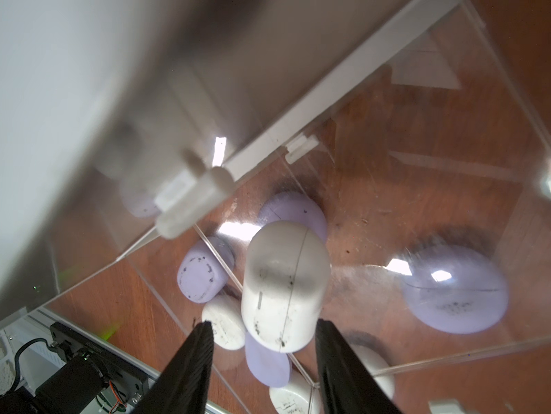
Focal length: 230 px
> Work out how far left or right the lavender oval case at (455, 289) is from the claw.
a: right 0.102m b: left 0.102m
a
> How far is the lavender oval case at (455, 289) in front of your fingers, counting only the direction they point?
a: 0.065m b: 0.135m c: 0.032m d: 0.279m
c
